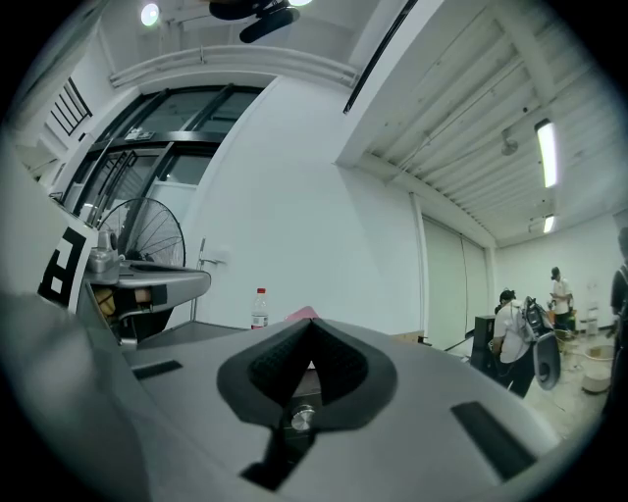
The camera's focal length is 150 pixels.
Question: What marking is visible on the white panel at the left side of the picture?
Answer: It bears a bold, blocky black-and-white pattern.

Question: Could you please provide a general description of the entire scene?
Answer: The scene is a bright interior with white walls, dark-framed windows on the left and a ribbed white ceiling with lit lamps on the right. Dark gripper jaws occupy the lower centre above a grey surface, and a clear bottle with a red cap stands beyond them. A large round wire guard resembling that of a fan is on the left, while several people are present in the background on the right.

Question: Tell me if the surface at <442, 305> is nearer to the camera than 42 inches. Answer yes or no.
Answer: No

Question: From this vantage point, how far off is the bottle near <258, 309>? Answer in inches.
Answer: 19.7 inches

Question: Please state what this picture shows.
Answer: The picture shows a fisheye view of a white-walled indoor room, with dark gripper jaws in the foreground and several people in the background on the right.

